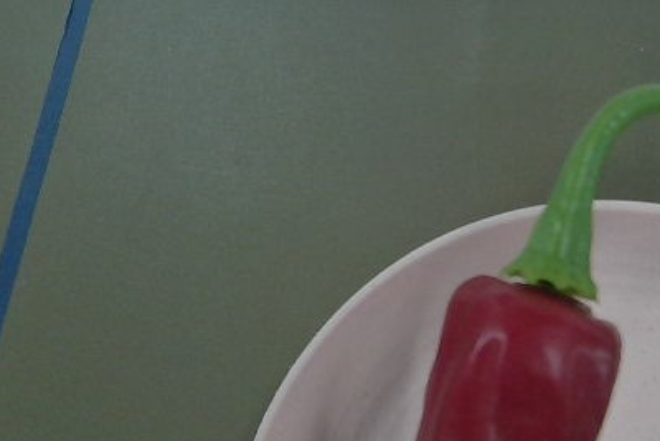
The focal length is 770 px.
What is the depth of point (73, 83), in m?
0.31
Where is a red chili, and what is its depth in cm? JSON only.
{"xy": [520, 387], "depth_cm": 11.9}
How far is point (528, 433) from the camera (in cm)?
11.8
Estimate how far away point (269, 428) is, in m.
0.22
